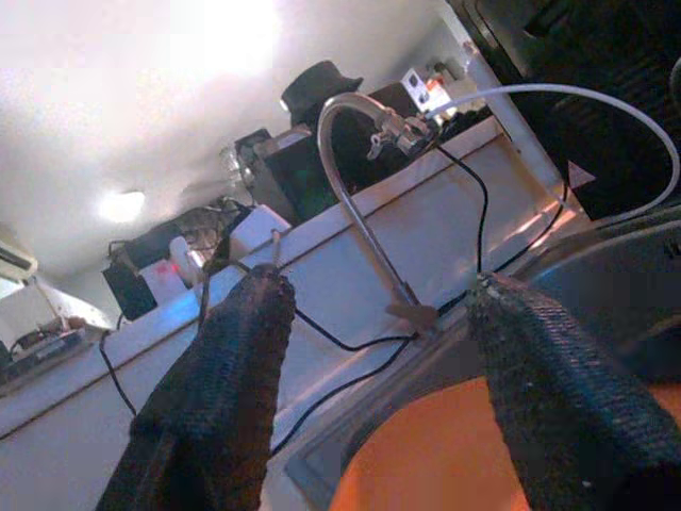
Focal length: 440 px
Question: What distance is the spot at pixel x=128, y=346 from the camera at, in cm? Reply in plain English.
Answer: The spot at pixel x=128, y=346 is at a depth of 51.2 cm.

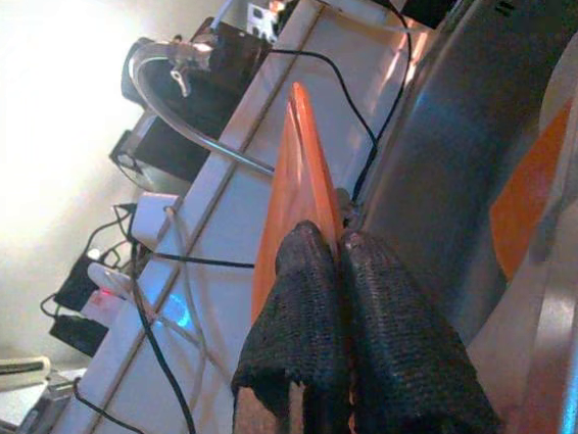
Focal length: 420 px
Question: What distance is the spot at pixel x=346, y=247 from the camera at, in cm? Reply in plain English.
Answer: The spot at pixel x=346, y=247 is at a depth of 8.4 cm.

